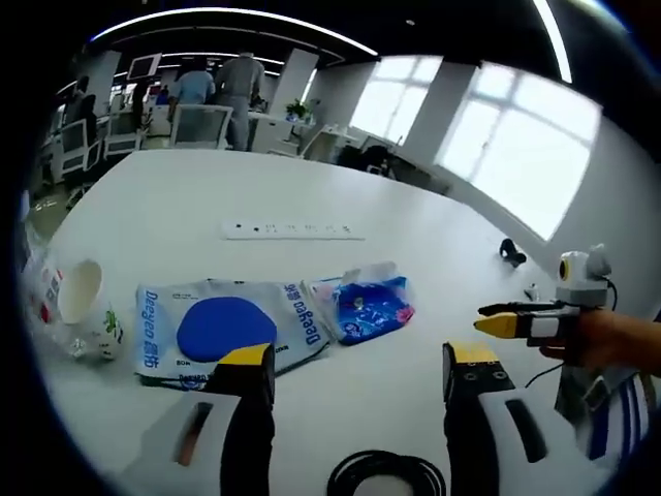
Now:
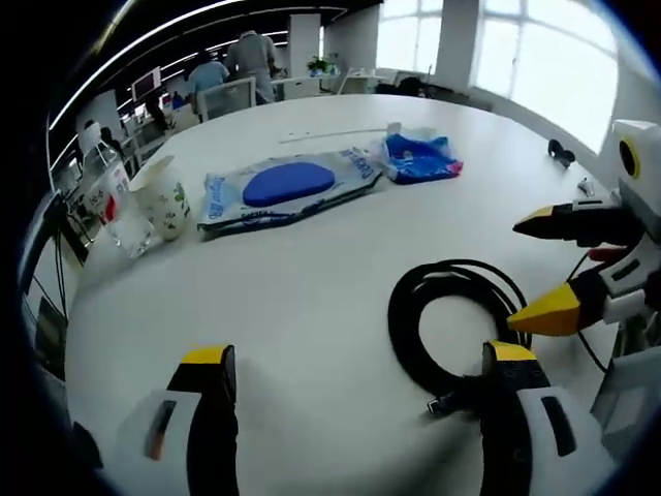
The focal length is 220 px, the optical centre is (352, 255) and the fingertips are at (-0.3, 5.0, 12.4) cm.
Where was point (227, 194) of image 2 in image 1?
[161, 327]
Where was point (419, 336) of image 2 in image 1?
out of view
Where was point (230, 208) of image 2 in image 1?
[166, 355]
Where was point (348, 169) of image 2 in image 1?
[292, 324]
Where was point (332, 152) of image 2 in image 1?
[277, 284]
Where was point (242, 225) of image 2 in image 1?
[180, 385]
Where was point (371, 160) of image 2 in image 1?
[319, 320]
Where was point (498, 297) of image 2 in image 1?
[429, 481]
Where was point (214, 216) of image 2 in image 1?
[149, 363]
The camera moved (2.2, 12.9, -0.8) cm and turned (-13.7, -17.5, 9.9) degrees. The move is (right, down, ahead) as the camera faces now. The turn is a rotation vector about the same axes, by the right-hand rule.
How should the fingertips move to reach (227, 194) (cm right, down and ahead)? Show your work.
In image 1: (161, 327)
Lens distortion: too large to triangulate
Depth ~ 22.4 cm
Right of the camera ~ -14.8 cm
Down from the camera ~ -7.3 cm
From the fingertips = (right, down, depth) - fingertips = (-14.8, -7.3, 22.4) - (-0.3, 5.0, 12.4) = (-14.5, -12.3, 10.0) cm
Would the fingertips close on that exact spot? no
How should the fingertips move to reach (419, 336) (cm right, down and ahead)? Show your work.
In image 1: out of view, so can't triangulate
Depth ~ 13.5 cm
Right of the camera ~ 4.5 cm
Down from the camera ~ 5.4 cm
From the fingertips = (right, down, depth) - fingertips = (4.5, 5.4, 13.5) - (-0.3, 5.0, 12.4) = (4.8, 0.4, 1.1) cm
Would the fingertips close on that exact spot? maybe
